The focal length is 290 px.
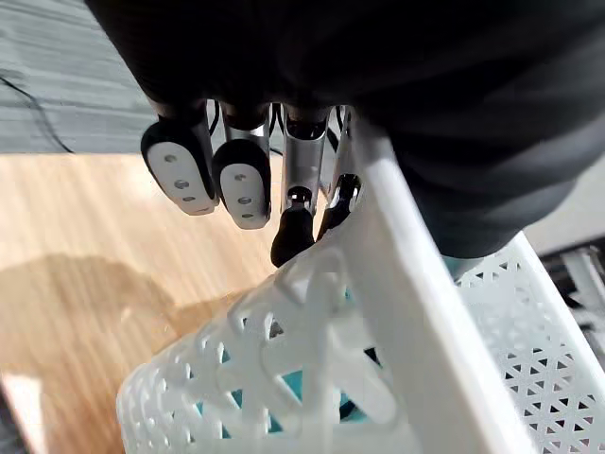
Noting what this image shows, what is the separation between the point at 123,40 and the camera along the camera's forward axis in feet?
0.20

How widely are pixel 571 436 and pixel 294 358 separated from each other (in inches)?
9.07

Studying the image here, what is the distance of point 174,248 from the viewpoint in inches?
9.77

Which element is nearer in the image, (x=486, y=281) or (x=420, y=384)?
(x=420, y=384)

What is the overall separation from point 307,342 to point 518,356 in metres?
0.20

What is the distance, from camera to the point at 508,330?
20.0 centimetres

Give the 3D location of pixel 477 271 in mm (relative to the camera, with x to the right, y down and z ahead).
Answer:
(124, 26, 210)

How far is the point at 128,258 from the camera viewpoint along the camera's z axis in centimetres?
22.3

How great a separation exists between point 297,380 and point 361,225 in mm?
43

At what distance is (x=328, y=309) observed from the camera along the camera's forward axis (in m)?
0.06

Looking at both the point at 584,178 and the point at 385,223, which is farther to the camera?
the point at 584,178

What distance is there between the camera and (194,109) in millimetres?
84

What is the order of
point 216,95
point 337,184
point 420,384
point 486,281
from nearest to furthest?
point 420,384
point 216,95
point 337,184
point 486,281

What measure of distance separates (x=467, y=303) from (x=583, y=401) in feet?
0.28

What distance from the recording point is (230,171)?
96 millimetres

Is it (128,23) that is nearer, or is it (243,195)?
(128,23)

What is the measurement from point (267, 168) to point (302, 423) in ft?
0.26

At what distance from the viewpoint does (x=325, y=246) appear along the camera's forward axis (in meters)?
0.07

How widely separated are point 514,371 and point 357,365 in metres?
0.20

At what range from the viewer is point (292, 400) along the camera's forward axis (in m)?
0.07

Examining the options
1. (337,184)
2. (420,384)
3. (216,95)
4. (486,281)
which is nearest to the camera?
(420,384)

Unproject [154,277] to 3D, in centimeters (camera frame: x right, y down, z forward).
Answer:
(-12.4, 3.3, 22.8)

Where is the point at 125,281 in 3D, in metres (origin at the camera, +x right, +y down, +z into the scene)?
(-0.138, 0.034, 0.214)
